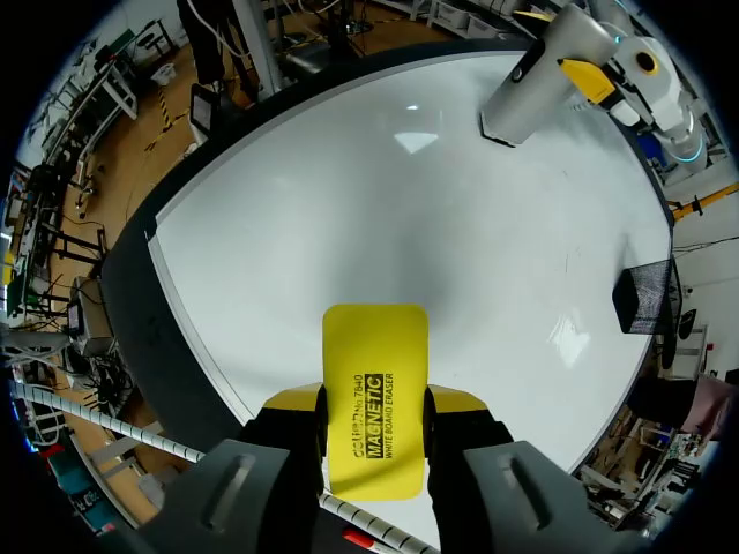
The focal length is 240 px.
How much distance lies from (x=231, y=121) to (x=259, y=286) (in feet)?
0.682

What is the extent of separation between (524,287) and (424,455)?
0.175 m

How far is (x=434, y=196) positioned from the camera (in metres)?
0.200

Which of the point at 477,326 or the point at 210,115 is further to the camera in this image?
the point at 210,115

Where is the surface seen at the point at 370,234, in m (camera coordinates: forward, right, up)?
(0.193, -0.004, 0.038)

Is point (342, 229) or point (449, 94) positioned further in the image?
point (449, 94)

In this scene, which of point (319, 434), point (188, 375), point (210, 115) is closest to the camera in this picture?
point (319, 434)

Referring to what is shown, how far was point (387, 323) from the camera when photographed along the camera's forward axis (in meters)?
0.103

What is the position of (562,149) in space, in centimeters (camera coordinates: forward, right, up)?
(22.5, 26.1, 18.6)

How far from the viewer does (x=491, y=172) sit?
208 millimetres

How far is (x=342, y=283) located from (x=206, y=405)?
17.8 cm

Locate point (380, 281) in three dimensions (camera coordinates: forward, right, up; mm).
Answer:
(189, 4, 1)

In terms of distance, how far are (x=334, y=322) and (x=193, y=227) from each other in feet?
0.635

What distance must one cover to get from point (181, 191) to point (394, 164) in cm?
22.8

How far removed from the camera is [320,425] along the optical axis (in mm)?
79

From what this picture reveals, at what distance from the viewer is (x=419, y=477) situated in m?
0.085

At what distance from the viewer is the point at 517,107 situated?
0.513 ft

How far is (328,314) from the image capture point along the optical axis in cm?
10.2

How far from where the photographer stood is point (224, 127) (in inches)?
7.92

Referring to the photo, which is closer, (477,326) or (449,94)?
(477,326)

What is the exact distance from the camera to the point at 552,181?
0.214m

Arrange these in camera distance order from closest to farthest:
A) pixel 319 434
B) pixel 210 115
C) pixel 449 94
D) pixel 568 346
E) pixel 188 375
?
1. pixel 319 434
2. pixel 188 375
3. pixel 568 346
4. pixel 449 94
5. pixel 210 115

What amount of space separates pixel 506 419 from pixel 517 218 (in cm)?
19.5
